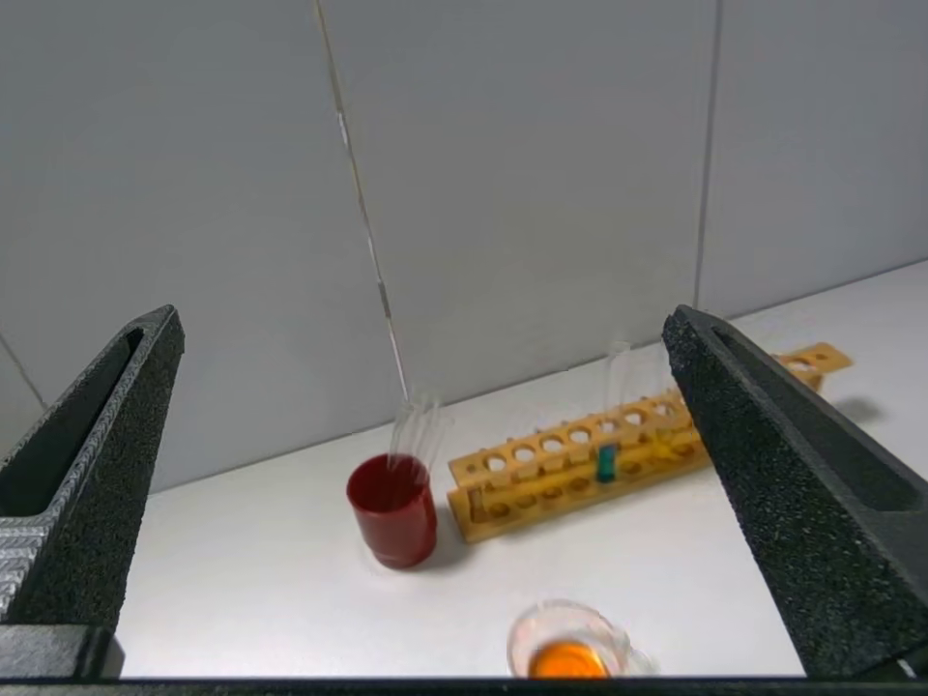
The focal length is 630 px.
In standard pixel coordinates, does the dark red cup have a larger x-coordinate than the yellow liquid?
No.
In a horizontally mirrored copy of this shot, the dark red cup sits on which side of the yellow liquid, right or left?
Right.
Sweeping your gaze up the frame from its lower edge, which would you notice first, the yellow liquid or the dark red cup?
The yellow liquid.
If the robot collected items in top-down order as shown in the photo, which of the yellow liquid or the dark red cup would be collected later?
The yellow liquid.
